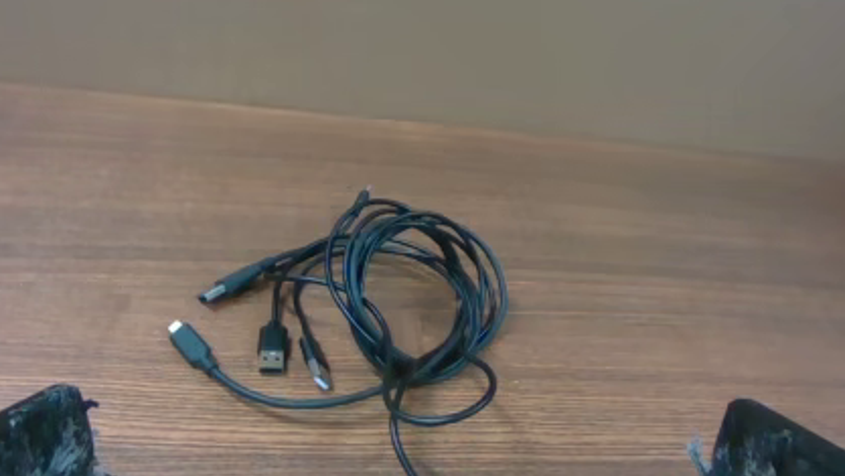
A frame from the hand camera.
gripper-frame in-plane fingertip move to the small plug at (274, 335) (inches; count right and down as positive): -2.8, 5.7
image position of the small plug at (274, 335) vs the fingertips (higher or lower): higher
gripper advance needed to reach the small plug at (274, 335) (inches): 8.1
